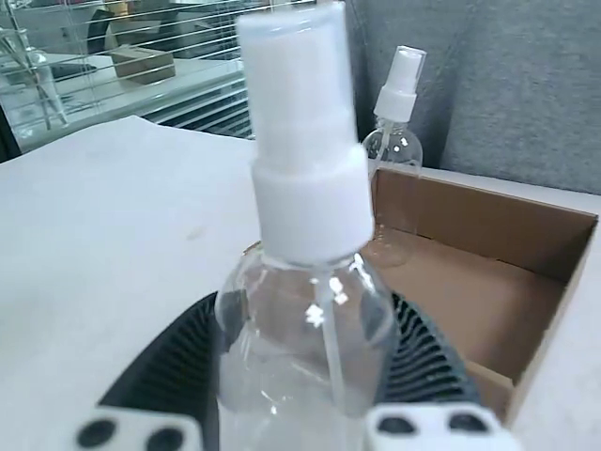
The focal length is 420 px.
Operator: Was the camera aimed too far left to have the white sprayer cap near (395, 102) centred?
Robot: Yes
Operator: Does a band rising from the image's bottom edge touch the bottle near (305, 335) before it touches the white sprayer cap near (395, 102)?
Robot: Yes
